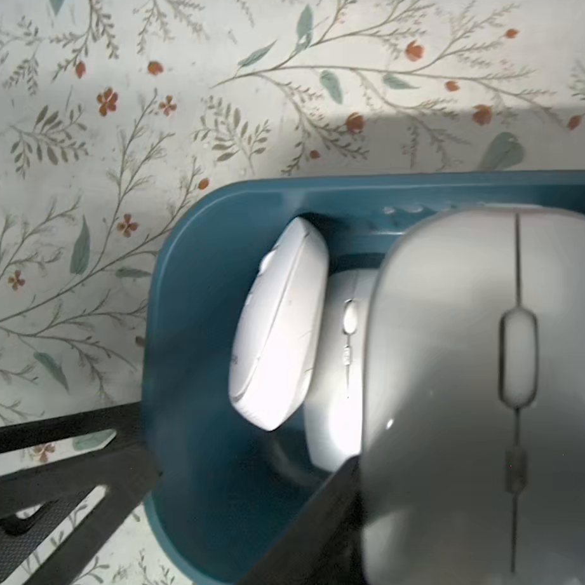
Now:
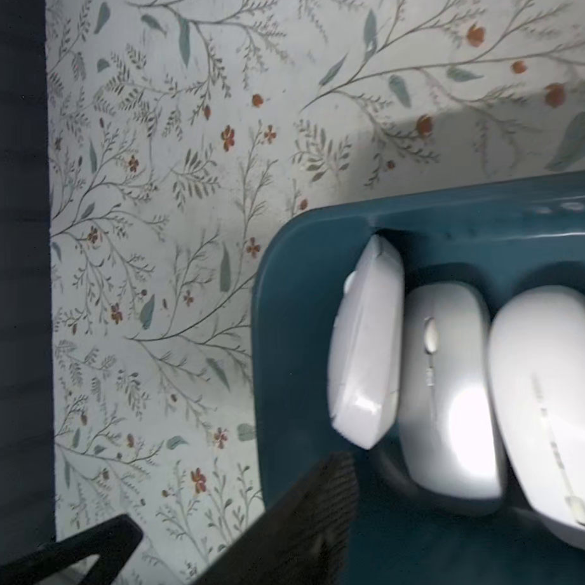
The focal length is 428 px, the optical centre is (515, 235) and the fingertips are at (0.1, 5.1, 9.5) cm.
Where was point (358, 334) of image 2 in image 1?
[279, 309]
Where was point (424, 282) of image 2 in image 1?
[346, 268]
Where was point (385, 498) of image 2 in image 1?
[276, 489]
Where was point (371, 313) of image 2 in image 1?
[295, 289]
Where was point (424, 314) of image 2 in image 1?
[344, 297]
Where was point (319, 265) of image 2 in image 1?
[236, 242]
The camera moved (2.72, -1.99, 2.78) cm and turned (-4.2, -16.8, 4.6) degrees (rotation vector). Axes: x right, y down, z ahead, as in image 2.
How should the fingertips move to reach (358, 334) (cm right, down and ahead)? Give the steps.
Match in image 1: (279, 309)
Lens distortion: small
Without the rotation = (279, 309) rotated by (4.2, 16.8, -4.6) degrees = (429, 283)
Disparity in x = 429 − 358 = 71 px
Pixels from centre = 429 − 515 = -86 px
Depth = (focal length × move right − pixels from centre × move ahead) ÷ disparity = (428 × 2.72 − (-86) × 2.78) ÷ 71 = (1164.16 − (-239.08)) ÷ 71 = 1403.24 ÷ 71 = 19.8 cm
Right of the camera ≈ -7.2 cm
Down from the camera ≈ 4.3 cm
From the fingertips = (right, down, depth) − fingertips = (-7.2, 4.3, 19.8) − (0.1, 5.1, 9.5) = (-7.3, -0.8, 10.3) cm
Between the fingers? no
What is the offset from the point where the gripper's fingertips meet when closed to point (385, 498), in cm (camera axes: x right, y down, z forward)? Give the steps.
Match in image 1: (276, 489)
Lens distortion: small
Without the rotation = (276, 489) rotated by (4.2, 16.8, -4.6) degrees = (443, 437)
Disparity in y = 437 − 498 = -61 px
Pixels from centre = 437 − 235 = 202 px
Depth = (focal length × move down − pixels from centre × move ahead) ÷ disparity = (428 × (-1.99) − 202 × 2.78) ÷ (-61) = (-851.72 − 561.56) ÷ (-61) = -1413.28 ÷ (-61) = 23.2 cm
Right of the camera ≈ -7.0 cm
Down from the camera ≈ 13.4 cm
From the fingertips = (right, down, depth) − fingertips = (-7.0, 13.4, 23.2) − (0.1, 5.1, 9.5) = (-7.1, 8.3, 13.7) cm
Between the fingers? no
